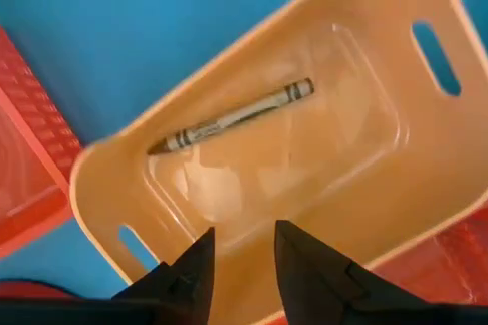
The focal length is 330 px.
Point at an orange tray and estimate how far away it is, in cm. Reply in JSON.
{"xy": [449, 140], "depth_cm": 13.2}
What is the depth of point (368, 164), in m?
0.173
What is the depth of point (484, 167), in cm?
11.5
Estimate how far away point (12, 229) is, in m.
0.163
